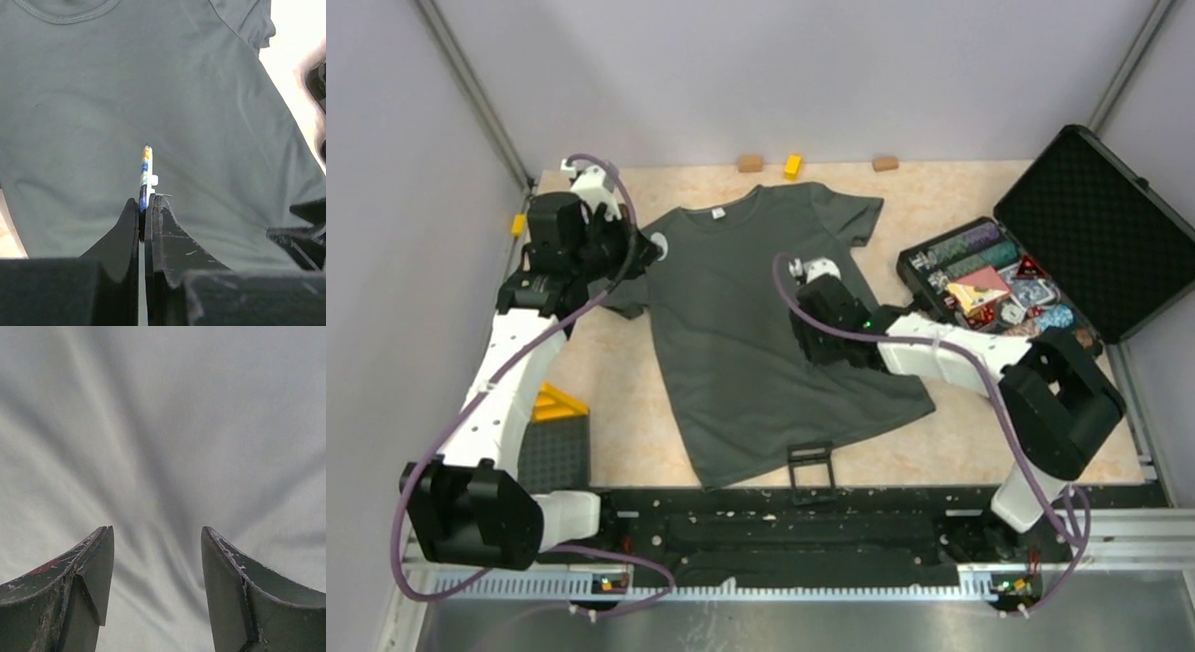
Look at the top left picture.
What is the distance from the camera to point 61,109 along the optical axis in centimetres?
37.5

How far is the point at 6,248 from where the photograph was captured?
33.2 centimetres

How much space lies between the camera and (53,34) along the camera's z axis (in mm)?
385

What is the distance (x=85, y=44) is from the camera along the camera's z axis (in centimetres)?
39.9

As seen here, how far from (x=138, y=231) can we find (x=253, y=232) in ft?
1.243

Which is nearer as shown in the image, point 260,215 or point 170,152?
point 170,152

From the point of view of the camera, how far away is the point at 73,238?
35.8cm

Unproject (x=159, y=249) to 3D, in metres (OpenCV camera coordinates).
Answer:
(-0.001, 0.023, 0.087)

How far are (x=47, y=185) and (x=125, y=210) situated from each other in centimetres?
25.5

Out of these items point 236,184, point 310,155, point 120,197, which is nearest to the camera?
point 120,197

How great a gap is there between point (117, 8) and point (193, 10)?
0.113 m

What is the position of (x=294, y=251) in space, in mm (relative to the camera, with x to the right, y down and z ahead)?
(145, 98, 372)

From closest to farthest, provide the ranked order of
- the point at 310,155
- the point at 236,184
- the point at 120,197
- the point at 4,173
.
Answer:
the point at 4,173
the point at 120,197
the point at 236,184
the point at 310,155

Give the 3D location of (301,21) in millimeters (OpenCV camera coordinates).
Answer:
(233, -239, 564)

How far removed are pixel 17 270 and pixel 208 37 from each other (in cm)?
48.8

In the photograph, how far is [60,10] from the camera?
392 mm

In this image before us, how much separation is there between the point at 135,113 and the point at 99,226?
0.477ft

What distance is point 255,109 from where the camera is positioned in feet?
1.606

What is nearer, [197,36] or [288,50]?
[197,36]

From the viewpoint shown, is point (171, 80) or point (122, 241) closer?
point (122, 241)

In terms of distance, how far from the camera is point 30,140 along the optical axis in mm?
356

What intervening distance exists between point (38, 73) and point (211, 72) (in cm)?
23.4

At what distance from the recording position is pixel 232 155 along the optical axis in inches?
18.14
